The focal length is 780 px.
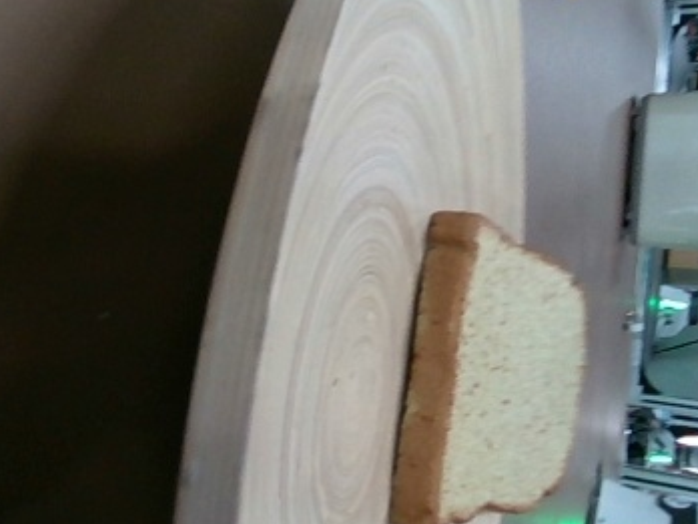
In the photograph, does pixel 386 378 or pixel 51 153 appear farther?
pixel 386 378

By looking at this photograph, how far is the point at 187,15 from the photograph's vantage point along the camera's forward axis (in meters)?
0.178

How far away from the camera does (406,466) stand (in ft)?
0.851

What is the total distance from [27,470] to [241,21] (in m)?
0.123

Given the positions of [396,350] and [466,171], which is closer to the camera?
[396,350]

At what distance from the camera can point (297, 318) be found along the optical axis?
0.616 ft

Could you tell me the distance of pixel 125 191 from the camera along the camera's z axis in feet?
0.532

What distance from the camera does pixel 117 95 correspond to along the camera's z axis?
157 millimetres

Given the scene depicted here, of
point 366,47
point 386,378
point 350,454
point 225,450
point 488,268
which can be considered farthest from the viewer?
point 488,268

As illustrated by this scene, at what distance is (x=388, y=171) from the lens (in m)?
0.229

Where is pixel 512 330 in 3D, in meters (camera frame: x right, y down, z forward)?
(0.059, 0.025, 0.292)

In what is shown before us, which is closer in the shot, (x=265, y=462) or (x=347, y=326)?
(x=265, y=462)

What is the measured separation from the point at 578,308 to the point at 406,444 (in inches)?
4.77

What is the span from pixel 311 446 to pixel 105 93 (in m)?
0.104

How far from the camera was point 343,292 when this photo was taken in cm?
21.4

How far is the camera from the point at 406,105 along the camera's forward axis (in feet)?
0.757

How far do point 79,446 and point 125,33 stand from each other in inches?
3.38

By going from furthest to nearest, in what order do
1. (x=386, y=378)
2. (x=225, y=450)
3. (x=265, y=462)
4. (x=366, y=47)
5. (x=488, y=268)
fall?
(x=488, y=268), (x=386, y=378), (x=366, y=47), (x=265, y=462), (x=225, y=450)

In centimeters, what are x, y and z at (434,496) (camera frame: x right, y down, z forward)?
(2.8, 7.8, 25.8)

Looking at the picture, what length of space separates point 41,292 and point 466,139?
0.175 m

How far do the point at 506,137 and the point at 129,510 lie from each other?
0.676 ft

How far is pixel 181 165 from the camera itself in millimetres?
180

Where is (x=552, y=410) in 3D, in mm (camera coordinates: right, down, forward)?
(84, 62, 331)
